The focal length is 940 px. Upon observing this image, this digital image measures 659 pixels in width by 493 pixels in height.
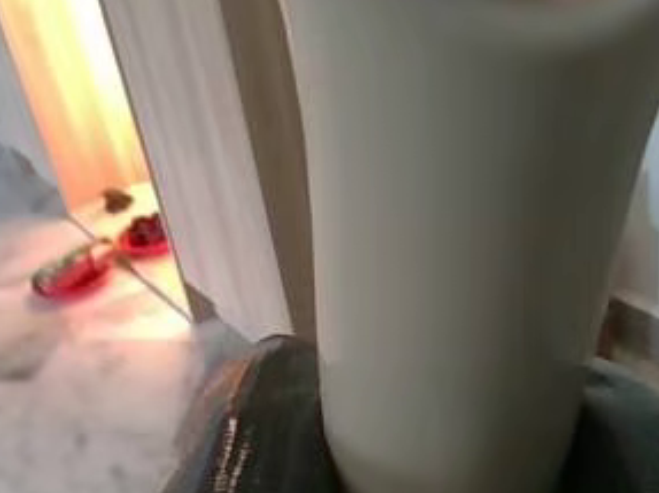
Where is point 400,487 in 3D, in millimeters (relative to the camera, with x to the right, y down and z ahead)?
(6, 19, 72)

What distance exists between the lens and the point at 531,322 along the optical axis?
6.3cm

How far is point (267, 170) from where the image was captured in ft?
3.672

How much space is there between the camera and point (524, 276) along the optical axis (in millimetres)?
62

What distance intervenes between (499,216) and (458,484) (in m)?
0.023

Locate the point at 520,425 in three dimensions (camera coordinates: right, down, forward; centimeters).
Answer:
(1.4, 1.3, 6.8)

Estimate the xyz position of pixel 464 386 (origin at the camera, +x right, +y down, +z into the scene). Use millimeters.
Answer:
(9, 10, 65)

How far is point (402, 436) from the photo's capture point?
0.227ft

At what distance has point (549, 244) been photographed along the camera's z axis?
6.2 cm

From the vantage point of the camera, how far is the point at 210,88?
1.130 metres

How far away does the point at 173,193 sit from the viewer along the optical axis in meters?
1.410

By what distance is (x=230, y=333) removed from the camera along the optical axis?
5.018ft

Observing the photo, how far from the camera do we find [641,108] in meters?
0.062
